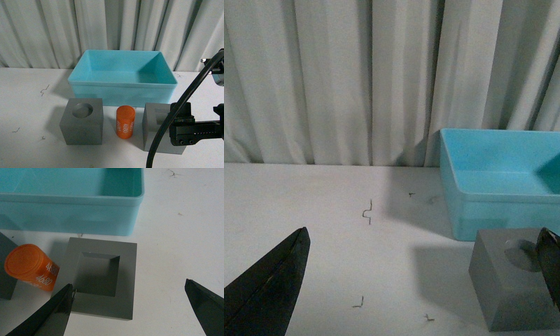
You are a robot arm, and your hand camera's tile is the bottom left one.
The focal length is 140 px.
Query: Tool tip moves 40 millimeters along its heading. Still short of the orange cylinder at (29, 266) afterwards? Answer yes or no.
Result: Yes
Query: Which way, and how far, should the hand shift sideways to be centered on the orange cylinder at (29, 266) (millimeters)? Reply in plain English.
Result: The lateral shift required before the jaws line up with the orange cylinder at (29, 266) is 108 millimeters left.
